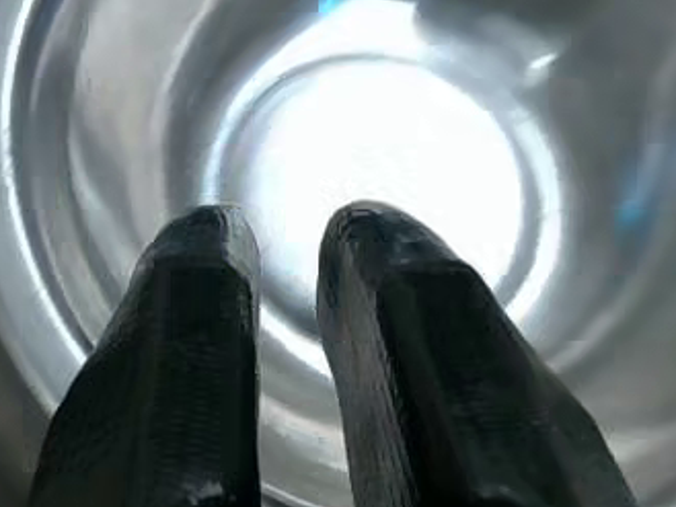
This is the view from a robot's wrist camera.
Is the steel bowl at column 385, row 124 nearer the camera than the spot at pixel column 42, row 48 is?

No.

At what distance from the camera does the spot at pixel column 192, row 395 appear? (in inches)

The depth is 2.5 inches.

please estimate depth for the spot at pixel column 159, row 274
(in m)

Roughly 0.077 meters.

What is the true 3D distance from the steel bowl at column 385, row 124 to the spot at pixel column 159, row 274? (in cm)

I'd say 8.5 centimeters.

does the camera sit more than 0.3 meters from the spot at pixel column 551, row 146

No.

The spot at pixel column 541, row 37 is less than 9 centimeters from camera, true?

No.

